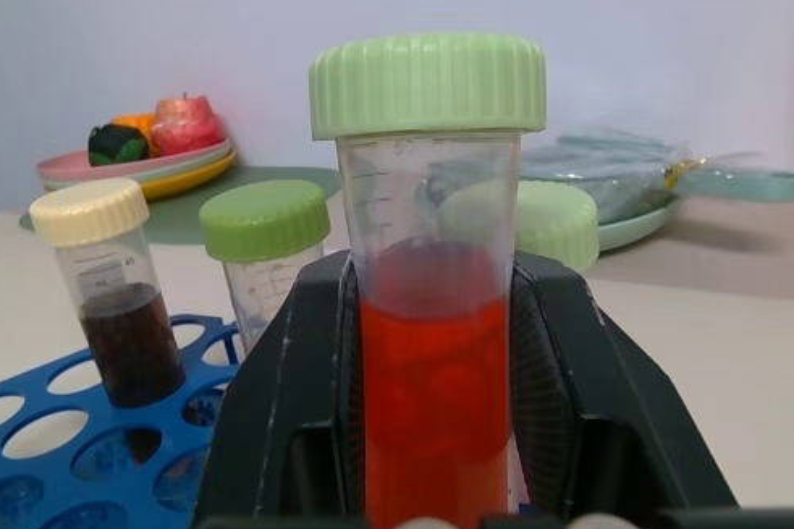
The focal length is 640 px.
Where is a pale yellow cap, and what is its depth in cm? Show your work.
Location: (94, 211)
Edges: (34, 228), (142, 197)
Span in pixels = sqrt((142 - 34)^2 + (228 - 197)^2) = 112 px
True span: about 3.4 cm
Depth = focal length * true span / span in pixels = 640 * 3.4 / 112 = 19.4 cm
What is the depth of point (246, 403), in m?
0.068
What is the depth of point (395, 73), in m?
0.074
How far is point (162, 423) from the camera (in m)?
0.212
